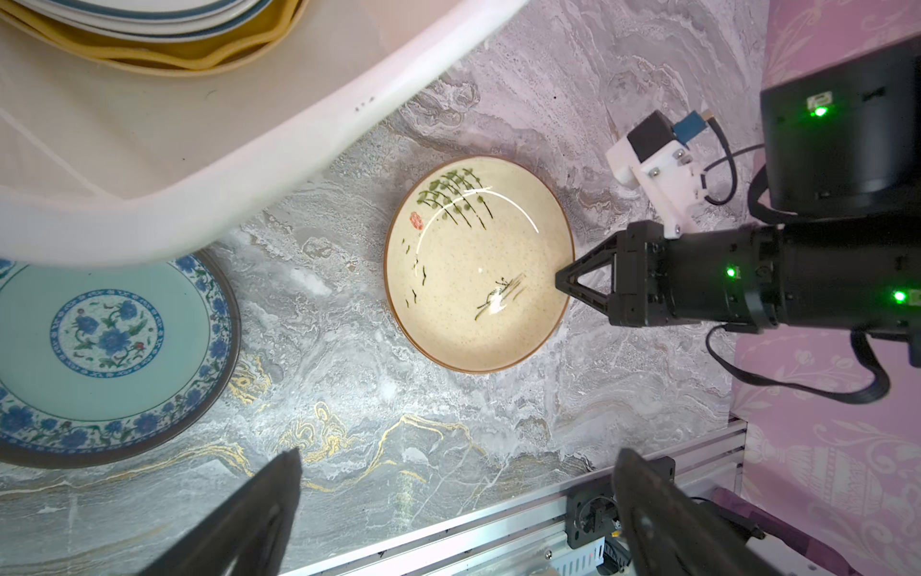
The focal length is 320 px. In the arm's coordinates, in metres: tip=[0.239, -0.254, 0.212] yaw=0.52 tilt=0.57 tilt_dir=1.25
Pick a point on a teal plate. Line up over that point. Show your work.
Teal plate: pixel (109, 349)
Where the gripper would land: (350, 325)
Offset right in the picture ≈ -0.150 m
Offset up in the picture ≈ 0.000 m
Picture right, in the arm's axes = (cos(yaw), sin(yaw)) = (cos(0.52), sin(0.52)) = (0.868, 0.497)
Picture up, in the arm's axes = (-sin(yaw), cos(yaw)) = (-0.497, 0.868)
Move = offset right × picture right + offset up × picture up = -0.150 × (0.868, 0.497) + 0.000 × (-0.497, 0.868) = (-0.130, -0.075) m
New position = tip + move = (0.239, -0.254) + (-0.130, -0.075) = (0.109, -0.329) m
Length of the move = √((-0.130)² + (-0.075)²) = 0.150 m
Lined up before the move (within 0.02 m)? 0.150 ≥ 0.02, so no
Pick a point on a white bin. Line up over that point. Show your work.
White bin: pixel (308, 139)
Where the gripper would land: (350, 325)
Offset right in the picture ≈ -0.034 m
Offset up in the picture ≈ 0.088 m
Picture right, in the arm's axes = (cos(yaw), sin(yaw)) = (cos(0.52), sin(0.52)) = (0.868, 0.497)
Picture up, in the arm's axes = (-sin(yaw), cos(yaw)) = (-0.497, 0.868)
Move = offset right × picture right + offset up × picture up = -0.034 × (0.868, 0.497) + 0.088 × (-0.497, 0.868) = (-0.073, 0.059) m
New position = tip + move = (0.239, -0.254) + (-0.073, 0.059) = (0.166, -0.195) m
Length of the move = √((-0.073)² + 0.059²) = 0.094 m
Lined up before the move (within 0.02 m)? 0.094 ≥ 0.02, so no
